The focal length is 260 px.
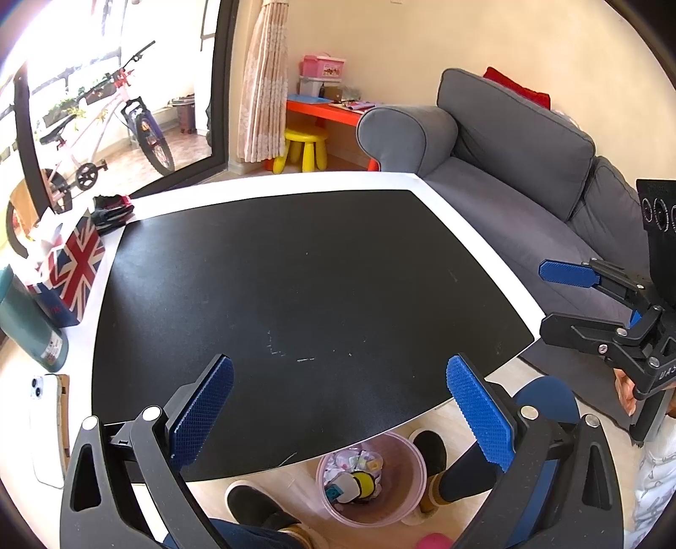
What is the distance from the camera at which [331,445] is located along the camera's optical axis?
0.704 feet

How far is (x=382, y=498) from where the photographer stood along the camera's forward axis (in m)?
0.466

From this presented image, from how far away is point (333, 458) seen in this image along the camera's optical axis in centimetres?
54.7

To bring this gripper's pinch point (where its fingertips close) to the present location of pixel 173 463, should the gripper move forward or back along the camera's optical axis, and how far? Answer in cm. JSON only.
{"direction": "back", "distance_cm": 8.0}

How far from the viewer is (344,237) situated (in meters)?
0.420

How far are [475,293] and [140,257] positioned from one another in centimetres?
54.6

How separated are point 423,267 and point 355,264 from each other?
0.114 m

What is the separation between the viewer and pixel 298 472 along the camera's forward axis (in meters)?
0.521

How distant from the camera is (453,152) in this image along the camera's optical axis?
0.998 metres

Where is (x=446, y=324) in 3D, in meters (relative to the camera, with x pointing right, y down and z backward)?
(0.145, 0.052, -0.335)

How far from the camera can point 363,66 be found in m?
1.181

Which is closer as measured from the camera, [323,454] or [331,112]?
[323,454]

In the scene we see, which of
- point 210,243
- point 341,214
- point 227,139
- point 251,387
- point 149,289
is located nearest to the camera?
point 251,387

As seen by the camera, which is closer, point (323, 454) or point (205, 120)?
point (323, 454)

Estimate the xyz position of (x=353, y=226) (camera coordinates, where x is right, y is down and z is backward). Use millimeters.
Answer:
(22, -106, -446)

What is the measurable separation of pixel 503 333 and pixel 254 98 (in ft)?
4.512

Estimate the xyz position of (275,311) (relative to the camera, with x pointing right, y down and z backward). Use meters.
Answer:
(-0.079, 0.030, -0.307)

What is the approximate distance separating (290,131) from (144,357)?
1.400 meters

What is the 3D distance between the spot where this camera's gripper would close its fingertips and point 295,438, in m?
0.144

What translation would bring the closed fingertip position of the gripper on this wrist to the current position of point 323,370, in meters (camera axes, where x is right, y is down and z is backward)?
(-0.018, 0.055, -0.136)

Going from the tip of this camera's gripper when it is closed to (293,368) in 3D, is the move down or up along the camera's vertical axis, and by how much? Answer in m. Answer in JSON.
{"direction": "down", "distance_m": 0.052}

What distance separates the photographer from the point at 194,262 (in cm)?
33.4

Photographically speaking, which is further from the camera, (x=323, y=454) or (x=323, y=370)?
(x=323, y=370)

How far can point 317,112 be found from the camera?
104.7 centimetres

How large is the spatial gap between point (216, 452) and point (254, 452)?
3.8cm

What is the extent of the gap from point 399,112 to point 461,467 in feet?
2.815

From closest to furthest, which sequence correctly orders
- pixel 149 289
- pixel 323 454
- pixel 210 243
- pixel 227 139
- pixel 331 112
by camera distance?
pixel 323 454, pixel 149 289, pixel 210 243, pixel 331 112, pixel 227 139
